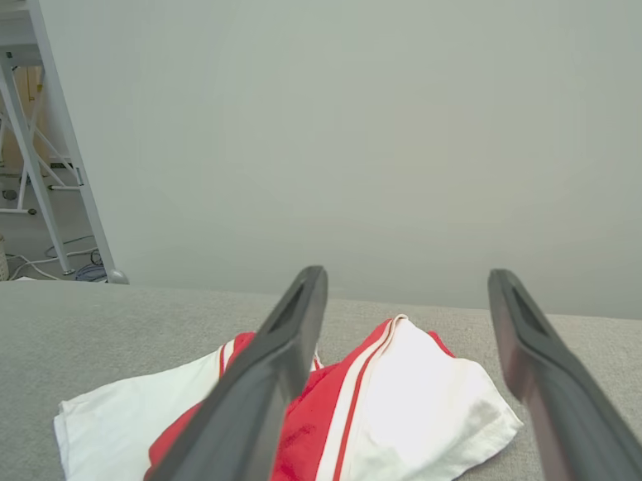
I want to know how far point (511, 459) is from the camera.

25.1 cm from the camera.

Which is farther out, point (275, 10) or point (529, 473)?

The more distant is point (275, 10).

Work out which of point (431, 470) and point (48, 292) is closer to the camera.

Point (431, 470) is closer to the camera.

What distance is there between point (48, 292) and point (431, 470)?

Around 54.3 cm, point to point.

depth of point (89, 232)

Around 192.8 cm.

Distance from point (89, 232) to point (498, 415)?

~200.9 cm

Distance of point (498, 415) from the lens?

I'd estimate 25.3 cm.

